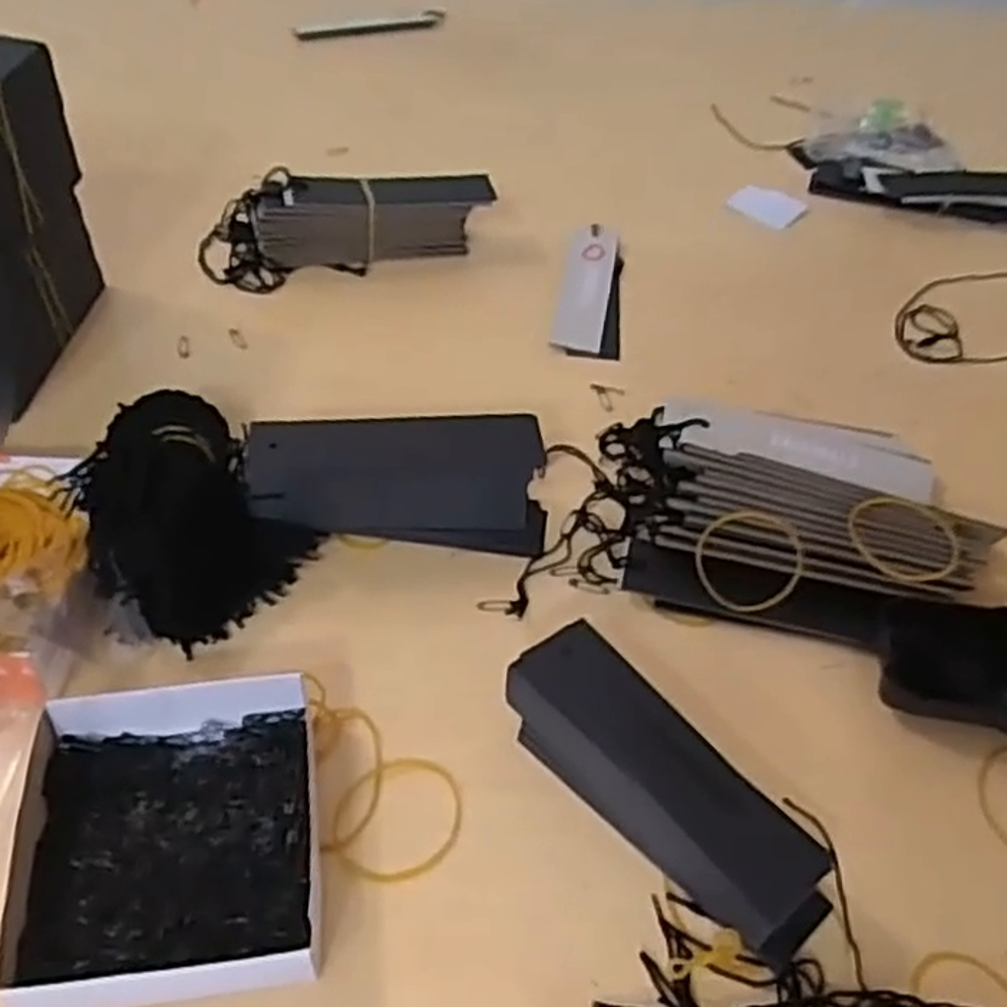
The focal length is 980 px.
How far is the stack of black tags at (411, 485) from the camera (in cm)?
44.9
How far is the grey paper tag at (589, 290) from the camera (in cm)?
59.9
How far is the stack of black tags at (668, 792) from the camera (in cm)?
35.9
